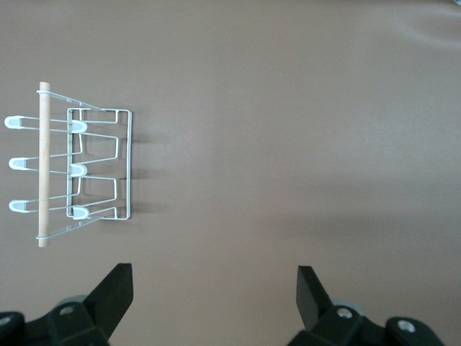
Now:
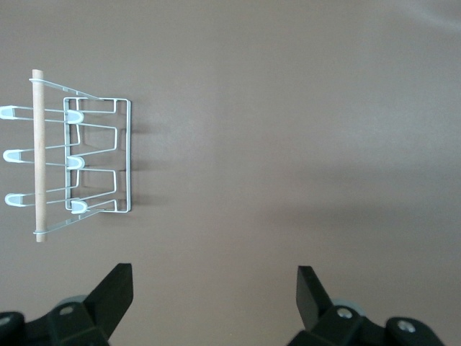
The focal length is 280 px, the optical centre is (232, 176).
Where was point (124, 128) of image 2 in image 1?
[125, 138]
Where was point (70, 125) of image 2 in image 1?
[73, 135]
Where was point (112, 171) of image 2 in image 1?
[112, 179]
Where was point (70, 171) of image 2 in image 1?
[72, 179]
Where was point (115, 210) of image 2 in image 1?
[115, 218]
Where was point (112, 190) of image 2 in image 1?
[112, 198]
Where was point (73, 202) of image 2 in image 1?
[75, 208]
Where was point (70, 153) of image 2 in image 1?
[73, 162]
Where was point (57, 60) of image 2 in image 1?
[62, 73]
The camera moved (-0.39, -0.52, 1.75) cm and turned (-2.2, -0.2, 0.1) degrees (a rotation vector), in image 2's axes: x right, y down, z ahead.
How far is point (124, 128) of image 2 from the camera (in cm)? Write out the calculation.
Match in image 1: (125, 138)
Lens distortion: small
Corrected for the turn = (125, 138) rotated by (2.2, 0.2, -0.1) degrees = (125, 127)
Parallax in x = 125 - 124 = 1 px, too small to triangulate
Depth by eye ≈ 56.3 cm
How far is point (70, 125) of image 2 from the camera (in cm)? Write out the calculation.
Match in image 1: (73, 135)
Lens distortion: small
Corrected for the turn = (73, 135) rotated by (2.2, 0.2, -0.1) degrees = (73, 124)
Parallax in x = 73 - 70 = 3 px, too small to triangulate
Depth by eye ≈ 56.6 cm
